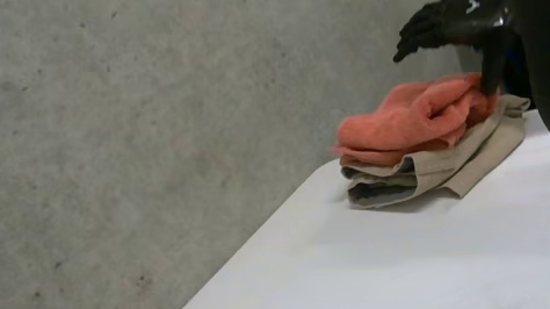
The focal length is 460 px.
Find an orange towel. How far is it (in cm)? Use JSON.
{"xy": [422, 116], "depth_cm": 56.0}
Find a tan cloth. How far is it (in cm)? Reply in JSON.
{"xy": [456, 169], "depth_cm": 57.9}
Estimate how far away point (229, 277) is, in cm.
70.5
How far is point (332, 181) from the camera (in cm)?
85.5
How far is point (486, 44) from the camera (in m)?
0.557
